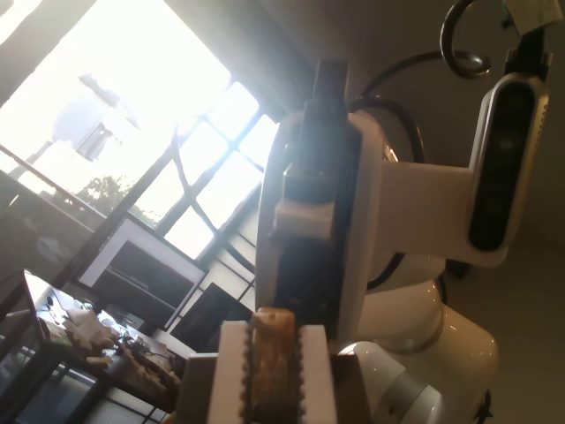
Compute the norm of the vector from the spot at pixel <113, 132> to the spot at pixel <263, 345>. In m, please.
Around 2.8 m, point to point.

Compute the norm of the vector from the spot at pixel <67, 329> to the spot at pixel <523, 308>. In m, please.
Around 2.5 m, point to point.

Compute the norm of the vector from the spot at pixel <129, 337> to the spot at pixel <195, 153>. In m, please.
Around 1.1 m, point to point.

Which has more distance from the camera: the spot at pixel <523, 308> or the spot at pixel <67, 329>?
The spot at pixel <523, 308>, by depth.

